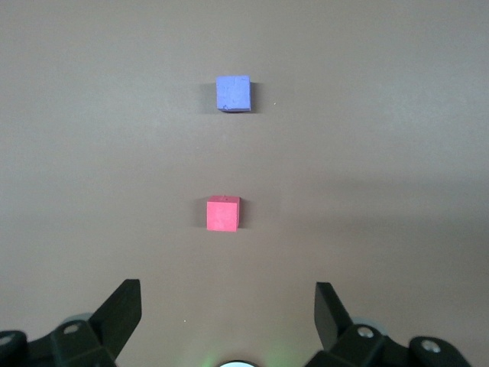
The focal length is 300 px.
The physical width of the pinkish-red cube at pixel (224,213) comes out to 0.065 m.
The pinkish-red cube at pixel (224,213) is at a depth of 0.586 m.
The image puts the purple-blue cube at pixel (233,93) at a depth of 0.549 m.
